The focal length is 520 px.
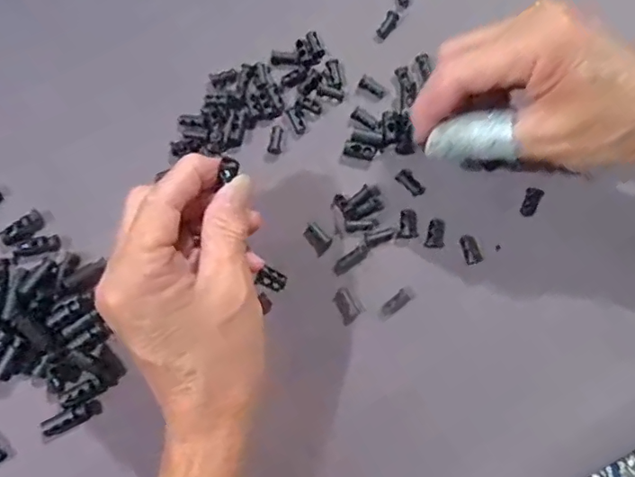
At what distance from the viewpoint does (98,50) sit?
669 millimetres

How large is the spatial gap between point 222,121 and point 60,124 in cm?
42.6

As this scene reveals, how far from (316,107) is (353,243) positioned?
86mm

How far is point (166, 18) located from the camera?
69.9 cm

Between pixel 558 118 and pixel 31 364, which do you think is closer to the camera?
pixel 558 118

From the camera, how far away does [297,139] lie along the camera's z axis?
31.4cm

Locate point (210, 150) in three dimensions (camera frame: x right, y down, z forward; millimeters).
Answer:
(-63, -52, 307)

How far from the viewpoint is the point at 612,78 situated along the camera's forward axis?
0.220 m

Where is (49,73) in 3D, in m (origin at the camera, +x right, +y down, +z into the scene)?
(-0.327, -0.202, 0.635)

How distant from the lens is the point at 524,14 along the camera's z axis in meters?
0.231

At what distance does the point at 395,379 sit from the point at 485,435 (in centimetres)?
5.6

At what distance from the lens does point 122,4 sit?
0.674 m

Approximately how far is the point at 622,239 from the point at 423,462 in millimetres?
175

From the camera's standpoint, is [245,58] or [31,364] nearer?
[31,364]

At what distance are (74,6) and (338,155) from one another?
51.9 cm

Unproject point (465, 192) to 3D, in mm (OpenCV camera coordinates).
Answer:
(87, -27, 307)

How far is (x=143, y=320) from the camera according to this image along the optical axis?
0.211 meters

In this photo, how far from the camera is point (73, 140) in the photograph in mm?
649

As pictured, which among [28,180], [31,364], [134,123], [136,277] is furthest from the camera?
[134,123]

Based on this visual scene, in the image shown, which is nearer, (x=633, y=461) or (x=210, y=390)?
(x=210, y=390)

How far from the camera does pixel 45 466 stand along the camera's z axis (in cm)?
42.1

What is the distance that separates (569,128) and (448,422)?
165 millimetres

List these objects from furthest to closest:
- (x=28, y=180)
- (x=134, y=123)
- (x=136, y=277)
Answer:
(x=134, y=123), (x=28, y=180), (x=136, y=277)
